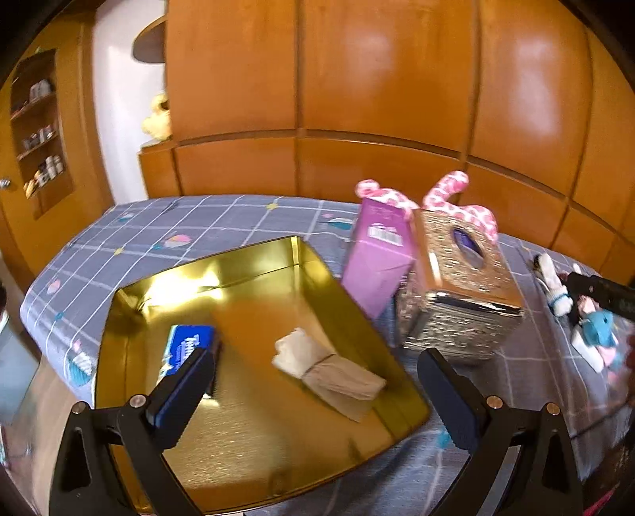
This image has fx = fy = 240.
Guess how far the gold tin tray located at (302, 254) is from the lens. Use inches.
Approximately 13.9 in
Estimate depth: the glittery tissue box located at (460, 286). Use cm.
Approximately 18.8 cm
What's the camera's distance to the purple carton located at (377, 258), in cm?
Approximately 24.6 cm
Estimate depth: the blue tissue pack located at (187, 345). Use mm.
Approximately 223 mm
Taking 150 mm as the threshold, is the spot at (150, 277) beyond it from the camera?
Yes
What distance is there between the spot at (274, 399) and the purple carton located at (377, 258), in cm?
Approximately 17.8 cm
